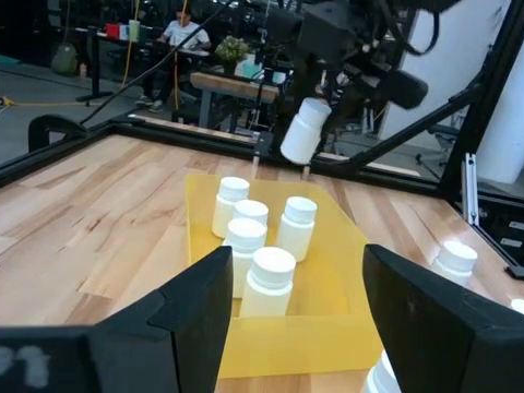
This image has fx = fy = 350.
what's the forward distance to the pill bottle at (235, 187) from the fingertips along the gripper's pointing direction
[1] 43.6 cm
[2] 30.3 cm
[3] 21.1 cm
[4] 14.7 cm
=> 2
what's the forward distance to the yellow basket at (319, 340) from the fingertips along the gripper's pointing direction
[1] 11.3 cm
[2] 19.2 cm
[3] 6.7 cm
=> 1
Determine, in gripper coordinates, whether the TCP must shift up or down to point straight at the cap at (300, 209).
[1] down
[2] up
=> 1
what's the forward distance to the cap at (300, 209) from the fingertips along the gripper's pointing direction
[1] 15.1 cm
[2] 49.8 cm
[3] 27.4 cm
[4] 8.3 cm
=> 3
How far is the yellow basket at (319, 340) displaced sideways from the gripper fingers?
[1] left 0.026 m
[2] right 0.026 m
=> 2
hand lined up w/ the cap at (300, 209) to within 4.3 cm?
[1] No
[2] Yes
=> 1
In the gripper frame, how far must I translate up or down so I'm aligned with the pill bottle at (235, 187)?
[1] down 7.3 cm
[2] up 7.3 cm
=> 1
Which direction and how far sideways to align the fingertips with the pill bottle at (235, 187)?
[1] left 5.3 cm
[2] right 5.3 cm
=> 1
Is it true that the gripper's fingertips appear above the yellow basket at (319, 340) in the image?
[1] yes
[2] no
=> 1
